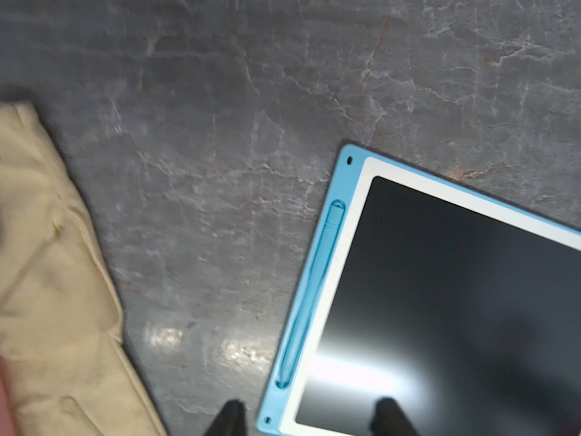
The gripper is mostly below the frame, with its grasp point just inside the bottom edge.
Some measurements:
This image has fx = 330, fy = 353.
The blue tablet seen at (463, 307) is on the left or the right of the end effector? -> Right
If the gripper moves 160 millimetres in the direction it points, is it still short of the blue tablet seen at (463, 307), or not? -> No
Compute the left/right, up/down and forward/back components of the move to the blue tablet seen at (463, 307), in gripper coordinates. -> 118 millimetres to the right; 65 millimetres down; 126 millimetres forward
